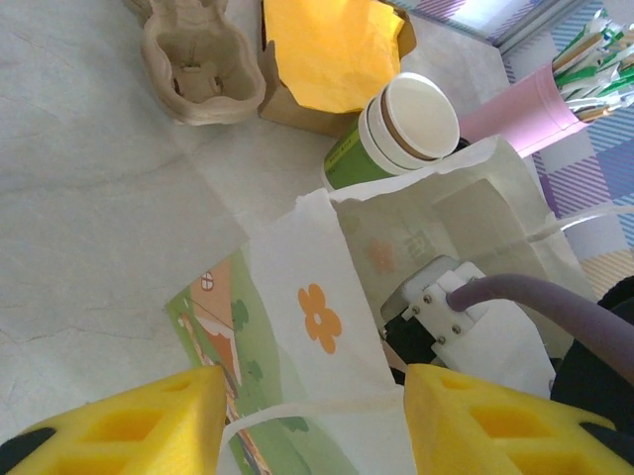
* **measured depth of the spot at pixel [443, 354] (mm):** 150
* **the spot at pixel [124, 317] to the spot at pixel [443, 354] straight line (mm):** 267
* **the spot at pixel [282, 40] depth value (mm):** 438
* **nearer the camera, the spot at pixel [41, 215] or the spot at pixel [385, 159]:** spot at pixel [41, 215]
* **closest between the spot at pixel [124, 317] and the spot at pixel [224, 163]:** spot at pixel [124, 317]
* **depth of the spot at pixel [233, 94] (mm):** 394
